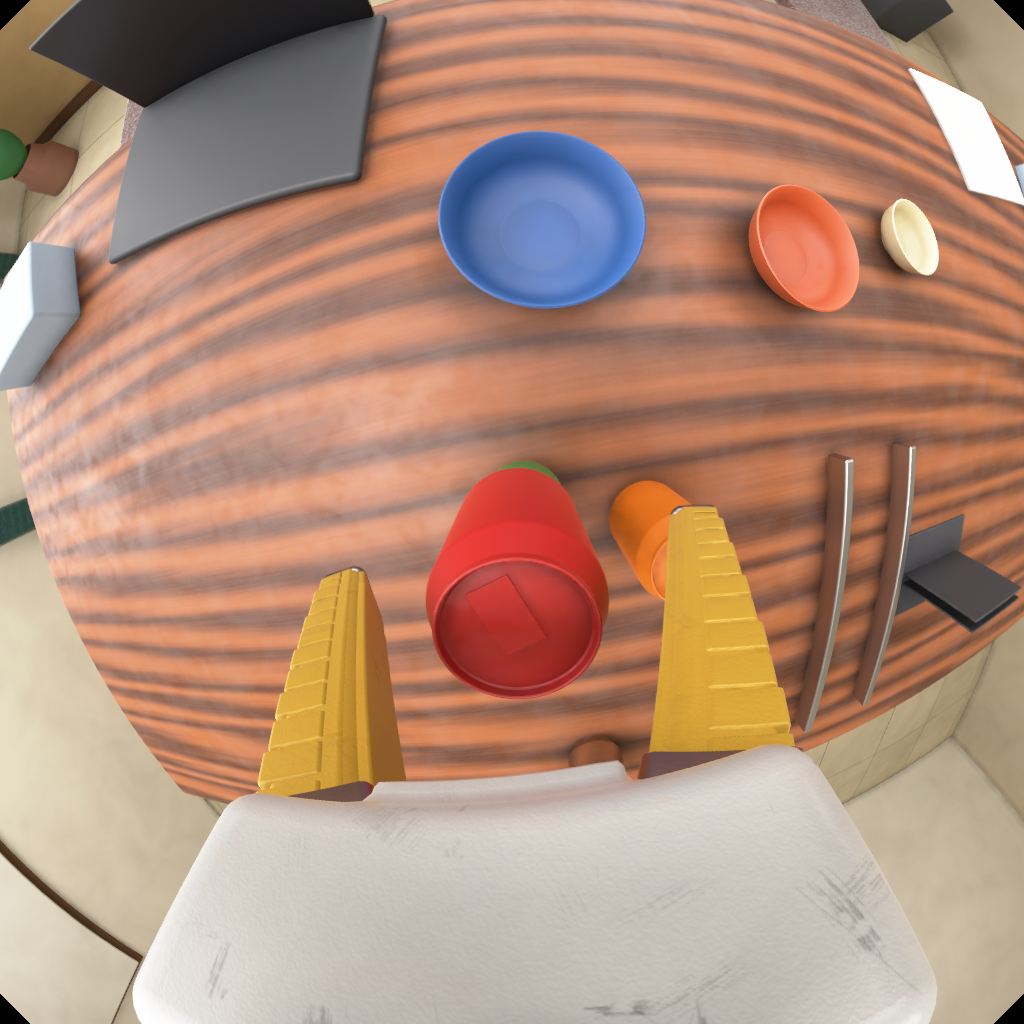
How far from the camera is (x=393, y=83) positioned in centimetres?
22.4

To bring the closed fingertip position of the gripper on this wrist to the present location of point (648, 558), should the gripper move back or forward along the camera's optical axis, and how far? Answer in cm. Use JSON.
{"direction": "forward", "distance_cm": 6.9}

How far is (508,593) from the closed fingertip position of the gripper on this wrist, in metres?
0.051

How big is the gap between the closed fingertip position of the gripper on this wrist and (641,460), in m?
0.196

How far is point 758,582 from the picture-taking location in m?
0.354

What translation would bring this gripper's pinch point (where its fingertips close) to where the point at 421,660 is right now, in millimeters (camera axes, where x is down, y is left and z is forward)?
(119, 89, 216)

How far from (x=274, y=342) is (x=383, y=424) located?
0.407 ft

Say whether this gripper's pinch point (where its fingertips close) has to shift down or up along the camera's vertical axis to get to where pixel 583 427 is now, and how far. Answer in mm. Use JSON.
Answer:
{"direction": "up", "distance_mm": 88}

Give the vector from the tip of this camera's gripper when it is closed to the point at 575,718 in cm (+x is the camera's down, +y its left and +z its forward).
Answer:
(19.2, -6.3, 23.5)

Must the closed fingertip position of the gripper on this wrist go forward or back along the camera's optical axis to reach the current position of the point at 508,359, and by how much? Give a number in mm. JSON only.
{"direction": "forward", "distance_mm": 136}

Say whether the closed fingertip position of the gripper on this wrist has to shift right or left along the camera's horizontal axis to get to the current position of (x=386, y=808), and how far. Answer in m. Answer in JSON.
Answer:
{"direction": "left", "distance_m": 0.019}

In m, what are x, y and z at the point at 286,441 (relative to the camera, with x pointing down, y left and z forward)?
(-0.060, 0.192, 0.322)

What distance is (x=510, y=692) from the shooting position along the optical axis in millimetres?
127

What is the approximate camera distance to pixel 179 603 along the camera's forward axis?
376 millimetres

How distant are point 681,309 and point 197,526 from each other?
48.6 cm

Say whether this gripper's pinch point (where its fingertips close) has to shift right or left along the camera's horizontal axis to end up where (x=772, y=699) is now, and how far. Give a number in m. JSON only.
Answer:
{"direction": "right", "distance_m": 0.041}

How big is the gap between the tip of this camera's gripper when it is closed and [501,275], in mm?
219

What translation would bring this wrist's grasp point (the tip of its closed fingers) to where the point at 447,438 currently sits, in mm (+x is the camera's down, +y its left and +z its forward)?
(-80, 53, 154)

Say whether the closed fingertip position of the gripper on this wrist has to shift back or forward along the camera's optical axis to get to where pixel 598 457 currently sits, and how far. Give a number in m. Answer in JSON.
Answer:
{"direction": "forward", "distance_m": 0.157}

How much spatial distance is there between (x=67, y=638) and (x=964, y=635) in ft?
10.157
